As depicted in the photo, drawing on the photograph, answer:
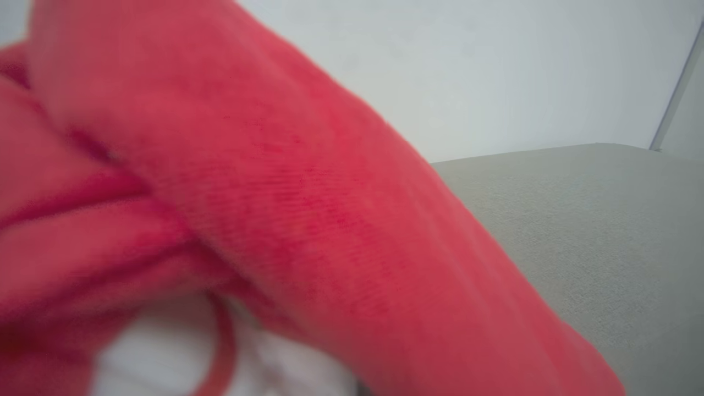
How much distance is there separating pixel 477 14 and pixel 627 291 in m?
0.615

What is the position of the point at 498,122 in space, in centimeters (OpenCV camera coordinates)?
(39.5, -26.6, 71.4)

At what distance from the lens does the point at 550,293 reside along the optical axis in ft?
0.917

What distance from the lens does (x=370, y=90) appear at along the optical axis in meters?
0.579

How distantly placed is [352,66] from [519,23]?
0.432 metres

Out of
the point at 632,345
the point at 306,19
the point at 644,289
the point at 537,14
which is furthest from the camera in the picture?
the point at 537,14

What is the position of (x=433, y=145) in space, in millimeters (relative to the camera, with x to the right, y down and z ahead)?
(207, -196, 693)

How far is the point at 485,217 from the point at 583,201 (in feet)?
0.726

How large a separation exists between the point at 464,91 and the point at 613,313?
0.571 metres

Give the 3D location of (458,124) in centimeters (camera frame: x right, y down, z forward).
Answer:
(27.4, -25.0, 68.8)

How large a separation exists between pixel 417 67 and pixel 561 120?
509mm

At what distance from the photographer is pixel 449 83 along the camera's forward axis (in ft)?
2.071

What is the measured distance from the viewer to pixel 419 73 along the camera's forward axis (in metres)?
0.600

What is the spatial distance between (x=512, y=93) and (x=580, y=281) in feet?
1.921

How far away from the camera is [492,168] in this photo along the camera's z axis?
0.618m

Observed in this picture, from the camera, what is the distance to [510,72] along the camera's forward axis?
65.5 centimetres

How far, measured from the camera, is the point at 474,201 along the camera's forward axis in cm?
45.7

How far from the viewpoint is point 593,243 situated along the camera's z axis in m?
0.354

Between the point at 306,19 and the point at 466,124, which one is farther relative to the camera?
the point at 466,124

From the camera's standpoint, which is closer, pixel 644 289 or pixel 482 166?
pixel 644 289

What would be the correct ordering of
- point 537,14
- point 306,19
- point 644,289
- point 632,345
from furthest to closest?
point 537,14 → point 306,19 → point 644,289 → point 632,345

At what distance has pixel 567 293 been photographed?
11.06 inches
